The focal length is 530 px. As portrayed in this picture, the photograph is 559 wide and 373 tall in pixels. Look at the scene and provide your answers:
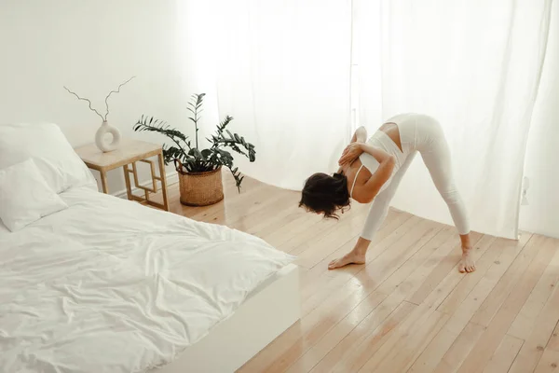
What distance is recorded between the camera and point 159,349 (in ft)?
6.05

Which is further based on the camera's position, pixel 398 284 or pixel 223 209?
pixel 223 209

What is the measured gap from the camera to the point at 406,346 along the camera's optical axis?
7.74 ft

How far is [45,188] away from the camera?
286cm

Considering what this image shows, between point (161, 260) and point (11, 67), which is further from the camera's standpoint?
point (11, 67)

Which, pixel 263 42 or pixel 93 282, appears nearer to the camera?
pixel 93 282

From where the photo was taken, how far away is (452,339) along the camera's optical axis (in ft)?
7.82

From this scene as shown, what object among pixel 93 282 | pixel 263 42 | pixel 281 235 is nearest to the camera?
pixel 93 282

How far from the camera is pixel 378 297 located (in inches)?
108

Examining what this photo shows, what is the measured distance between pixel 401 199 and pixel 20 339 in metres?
2.59

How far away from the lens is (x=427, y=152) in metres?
2.76

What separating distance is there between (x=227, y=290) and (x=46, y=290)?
2.40ft

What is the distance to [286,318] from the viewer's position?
8.18 feet

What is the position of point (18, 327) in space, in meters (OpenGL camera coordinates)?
(-0.93, -0.50, -1.91)

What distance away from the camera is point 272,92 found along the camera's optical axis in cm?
420

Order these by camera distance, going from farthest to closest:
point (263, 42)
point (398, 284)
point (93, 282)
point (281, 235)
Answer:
point (263, 42), point (281, 235), point (398, 284), point (93, 282)

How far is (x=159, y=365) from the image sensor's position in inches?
72.7

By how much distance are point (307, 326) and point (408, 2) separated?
202 centimetres

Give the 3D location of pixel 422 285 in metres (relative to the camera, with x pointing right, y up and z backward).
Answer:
(0.75, -0.52, -2.82)

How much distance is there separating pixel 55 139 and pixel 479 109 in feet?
8.23

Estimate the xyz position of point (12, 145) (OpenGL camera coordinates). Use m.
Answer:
(-1.49, 0.23, -2.99)

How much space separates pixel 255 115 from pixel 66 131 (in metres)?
1.47

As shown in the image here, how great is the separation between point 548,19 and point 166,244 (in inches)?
88.2
